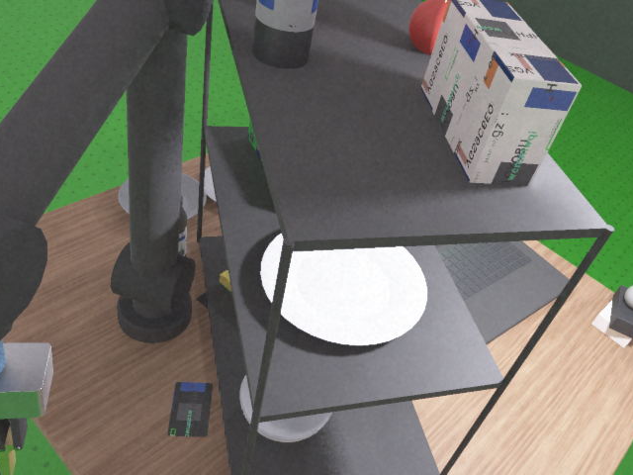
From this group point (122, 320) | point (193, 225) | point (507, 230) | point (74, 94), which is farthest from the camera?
point (193, 225)

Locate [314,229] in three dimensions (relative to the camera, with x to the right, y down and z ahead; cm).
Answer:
(-0.2, -0.6, 43.4)

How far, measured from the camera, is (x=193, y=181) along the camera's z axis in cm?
119.1

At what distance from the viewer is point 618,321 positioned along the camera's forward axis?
1.050 meters

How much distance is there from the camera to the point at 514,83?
0.447 meters

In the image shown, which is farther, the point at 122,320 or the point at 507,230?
the point at 122,320

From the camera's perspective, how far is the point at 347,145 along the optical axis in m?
0.522

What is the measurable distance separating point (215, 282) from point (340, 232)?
24.37 inches

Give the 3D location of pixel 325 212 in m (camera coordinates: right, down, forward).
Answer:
(0.007, -0.019, 0.450)

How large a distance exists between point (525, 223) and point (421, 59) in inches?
11.19

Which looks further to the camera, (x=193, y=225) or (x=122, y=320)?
(x=193, y=225)

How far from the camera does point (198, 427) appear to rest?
2.740ft

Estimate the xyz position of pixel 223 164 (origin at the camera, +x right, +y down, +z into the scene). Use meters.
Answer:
(-0.136, -0.106, 0.867)

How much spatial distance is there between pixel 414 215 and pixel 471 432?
0.394 m

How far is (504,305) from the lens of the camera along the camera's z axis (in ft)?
3.588

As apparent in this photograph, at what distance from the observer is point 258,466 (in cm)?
79.5

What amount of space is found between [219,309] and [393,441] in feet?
1.148

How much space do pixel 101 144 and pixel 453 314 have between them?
6.134 ft

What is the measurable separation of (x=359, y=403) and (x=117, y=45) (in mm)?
420

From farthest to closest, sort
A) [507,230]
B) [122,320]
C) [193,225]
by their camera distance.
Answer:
1. [193,225]
2. [122,320]
3. [507,230]

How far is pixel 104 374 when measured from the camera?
873 millimetres

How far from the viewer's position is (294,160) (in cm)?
49.2

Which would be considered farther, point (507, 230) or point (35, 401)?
point (35, 401)
